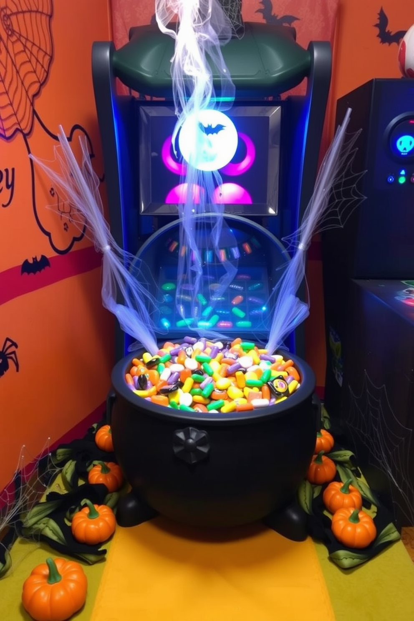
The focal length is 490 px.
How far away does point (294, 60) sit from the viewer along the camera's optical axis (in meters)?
1.25

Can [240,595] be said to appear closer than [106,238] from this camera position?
Yes

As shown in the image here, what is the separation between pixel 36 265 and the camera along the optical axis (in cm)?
139

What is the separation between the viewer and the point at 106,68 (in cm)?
125

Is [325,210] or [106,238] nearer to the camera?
[106,238]

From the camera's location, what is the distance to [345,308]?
1585 millimetres

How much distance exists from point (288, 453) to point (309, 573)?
0.94 ft

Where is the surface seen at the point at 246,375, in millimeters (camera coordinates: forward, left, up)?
(1270, -104, -170)

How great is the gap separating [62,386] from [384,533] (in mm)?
1015

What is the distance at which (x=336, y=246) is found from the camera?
64.4 inches

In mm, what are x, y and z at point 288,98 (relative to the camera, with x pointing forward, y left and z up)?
(1431, -238, 620)

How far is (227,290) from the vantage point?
146 centimetres

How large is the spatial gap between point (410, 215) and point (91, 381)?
1.18 meters

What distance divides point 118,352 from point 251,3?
130 centimetres

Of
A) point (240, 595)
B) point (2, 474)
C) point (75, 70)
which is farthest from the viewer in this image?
point (75, 70)

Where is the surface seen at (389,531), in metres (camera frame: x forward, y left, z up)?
(1.19, -0.45, -0.54)

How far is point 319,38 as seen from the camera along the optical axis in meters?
1.74

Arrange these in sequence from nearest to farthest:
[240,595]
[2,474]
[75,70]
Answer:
[240,595]
[2,474]
[75,70]

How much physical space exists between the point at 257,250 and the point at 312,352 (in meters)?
0.71

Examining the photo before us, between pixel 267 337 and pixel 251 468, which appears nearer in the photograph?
pixel 251 468

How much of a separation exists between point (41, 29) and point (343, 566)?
161 centimetres

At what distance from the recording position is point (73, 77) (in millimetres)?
1542

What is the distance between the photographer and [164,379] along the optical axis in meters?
1.27
